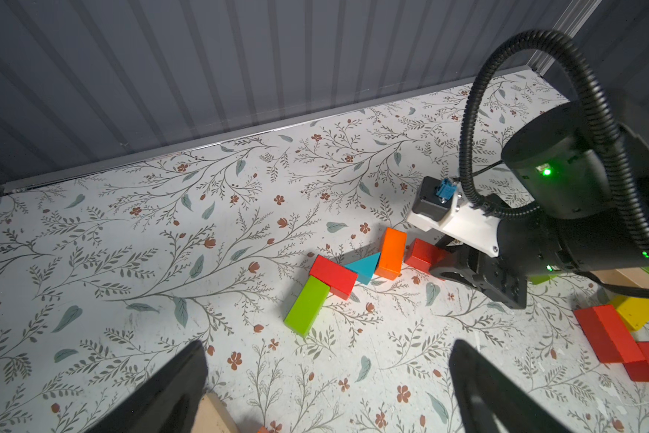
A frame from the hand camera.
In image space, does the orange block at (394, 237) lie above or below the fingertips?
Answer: above
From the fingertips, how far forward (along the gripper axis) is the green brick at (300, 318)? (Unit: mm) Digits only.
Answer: 144
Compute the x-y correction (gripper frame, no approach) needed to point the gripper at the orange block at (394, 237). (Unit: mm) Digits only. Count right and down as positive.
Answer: [96, 102]
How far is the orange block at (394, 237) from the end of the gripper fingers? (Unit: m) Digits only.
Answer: 0.272
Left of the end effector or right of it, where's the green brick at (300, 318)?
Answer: left
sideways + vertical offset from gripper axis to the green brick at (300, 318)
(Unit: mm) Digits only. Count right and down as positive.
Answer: [-30, 148]
